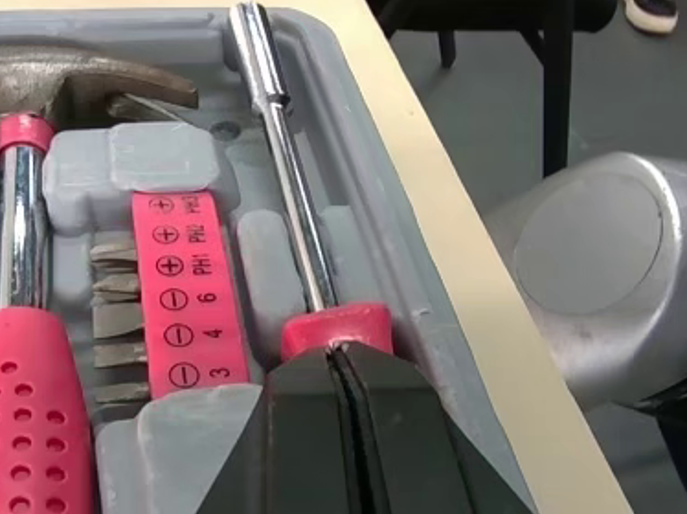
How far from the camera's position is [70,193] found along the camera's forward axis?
0.443 feet

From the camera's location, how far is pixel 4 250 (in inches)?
4.94

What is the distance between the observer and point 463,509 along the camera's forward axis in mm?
63

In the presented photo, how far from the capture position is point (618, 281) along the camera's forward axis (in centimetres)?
25.4

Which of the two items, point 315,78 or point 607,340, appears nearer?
point 315,78

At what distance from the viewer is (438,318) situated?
0.401ft

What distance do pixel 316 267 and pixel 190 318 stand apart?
2.6cm

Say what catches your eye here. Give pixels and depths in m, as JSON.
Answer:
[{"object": "hammer", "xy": [4, 513], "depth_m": 0.088}, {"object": "pink-handled screwdriver", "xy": [276, 145], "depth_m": 0.151}]

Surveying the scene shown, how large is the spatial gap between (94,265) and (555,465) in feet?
0.30

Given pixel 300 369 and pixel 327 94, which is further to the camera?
pixel 327 94

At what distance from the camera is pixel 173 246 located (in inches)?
5.06

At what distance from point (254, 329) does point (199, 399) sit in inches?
0.80

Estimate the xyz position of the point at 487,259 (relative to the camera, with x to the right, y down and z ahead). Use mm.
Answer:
(32, 1, 166)

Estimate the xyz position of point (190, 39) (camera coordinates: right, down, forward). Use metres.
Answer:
(-0.037, -0.052, 0.174)

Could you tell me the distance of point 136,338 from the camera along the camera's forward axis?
0.396ft

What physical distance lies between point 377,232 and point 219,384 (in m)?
0.04

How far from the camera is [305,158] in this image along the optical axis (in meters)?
0.16

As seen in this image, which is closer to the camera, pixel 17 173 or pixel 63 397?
pixel 63 397
